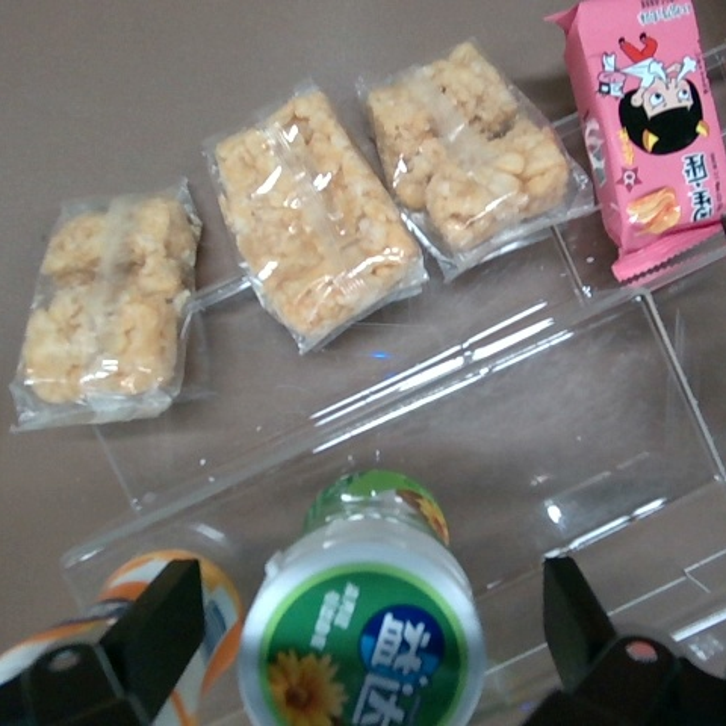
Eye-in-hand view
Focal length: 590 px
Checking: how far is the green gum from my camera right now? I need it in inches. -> roughly 4.9 inches
